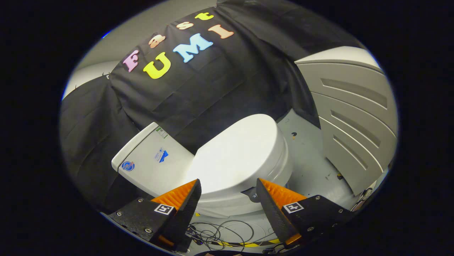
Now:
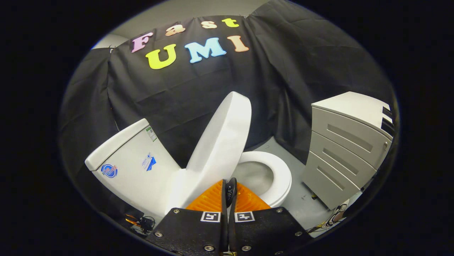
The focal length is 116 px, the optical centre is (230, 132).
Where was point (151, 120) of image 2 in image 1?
[170, 121]
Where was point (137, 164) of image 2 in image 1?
[151, 158]
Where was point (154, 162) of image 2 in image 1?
[166, 154]
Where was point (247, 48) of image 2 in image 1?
[231, 32]
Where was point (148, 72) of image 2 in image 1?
[152, 82]
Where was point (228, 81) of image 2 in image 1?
[226, 67]
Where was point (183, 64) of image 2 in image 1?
[179, 66]
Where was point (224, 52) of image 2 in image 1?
[210, 43]
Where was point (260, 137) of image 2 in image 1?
[279, 111]
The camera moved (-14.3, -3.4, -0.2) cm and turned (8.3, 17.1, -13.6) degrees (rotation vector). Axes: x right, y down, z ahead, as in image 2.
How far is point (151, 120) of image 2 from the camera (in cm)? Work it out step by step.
In image 1: (170, 121)
Lens distortion: too large to triangulate
Depth by eye ≈ 83.9 cm
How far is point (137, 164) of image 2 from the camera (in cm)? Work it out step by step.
In image 1: (151, 158)
Lens distortion: too large to triangulate
Depth by eye ≈ 22.9 cm
